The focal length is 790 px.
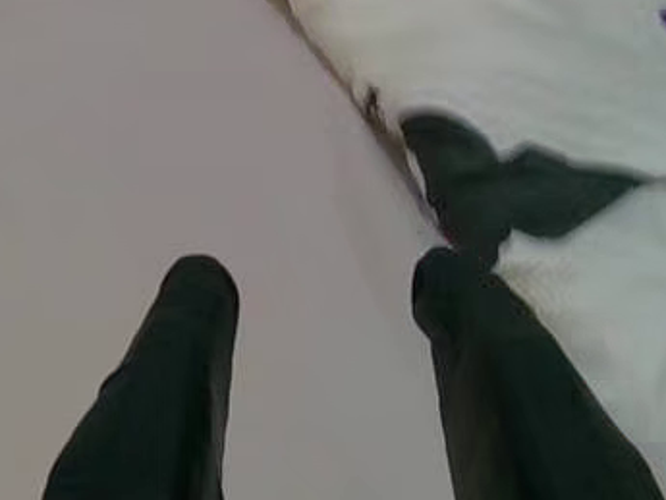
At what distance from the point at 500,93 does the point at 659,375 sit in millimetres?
180

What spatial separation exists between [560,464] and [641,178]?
36.3cm

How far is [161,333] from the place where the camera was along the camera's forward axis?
3.31 inches

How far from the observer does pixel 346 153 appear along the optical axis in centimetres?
49.4

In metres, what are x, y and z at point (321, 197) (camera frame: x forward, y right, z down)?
(0.464, -0.007, -0.031)

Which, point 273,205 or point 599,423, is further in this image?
point 273,205

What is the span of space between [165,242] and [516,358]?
1.228ft

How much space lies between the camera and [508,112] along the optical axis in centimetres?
44.1

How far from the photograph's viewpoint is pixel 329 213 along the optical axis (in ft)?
1.490

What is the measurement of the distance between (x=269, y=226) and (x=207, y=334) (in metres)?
0.364

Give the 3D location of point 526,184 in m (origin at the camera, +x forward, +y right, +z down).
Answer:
(0.406, 0.097, -0.034)

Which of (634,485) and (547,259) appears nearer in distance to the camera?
(634,485)

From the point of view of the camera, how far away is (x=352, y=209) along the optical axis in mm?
456

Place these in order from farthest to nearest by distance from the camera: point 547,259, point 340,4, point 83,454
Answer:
1. point 340,4
2. point 547,259
3. point 83,454

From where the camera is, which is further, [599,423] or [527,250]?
[527,250]

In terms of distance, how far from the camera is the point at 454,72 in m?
0.467

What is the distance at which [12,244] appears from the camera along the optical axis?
43.8 cm

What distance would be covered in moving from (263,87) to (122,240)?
0.170 metres

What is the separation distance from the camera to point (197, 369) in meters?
0.078

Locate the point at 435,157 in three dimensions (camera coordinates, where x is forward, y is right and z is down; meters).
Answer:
(0.434, 0.056, -0.051)

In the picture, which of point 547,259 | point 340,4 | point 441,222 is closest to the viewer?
point 547,259

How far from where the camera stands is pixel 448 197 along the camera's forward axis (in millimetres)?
422

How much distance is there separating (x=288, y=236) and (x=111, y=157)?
0.455ft
